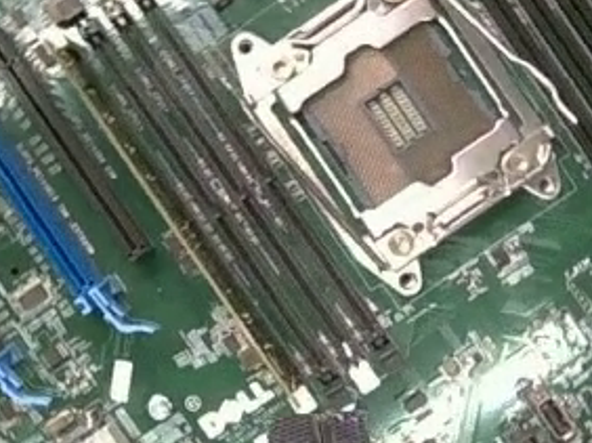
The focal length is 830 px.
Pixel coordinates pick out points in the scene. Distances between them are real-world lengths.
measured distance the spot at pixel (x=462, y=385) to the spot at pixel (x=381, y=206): 0.066 metres
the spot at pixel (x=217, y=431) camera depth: 0.281 metres
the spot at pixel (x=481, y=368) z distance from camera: 0.281 metres
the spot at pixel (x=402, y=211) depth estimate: 0.274 metres
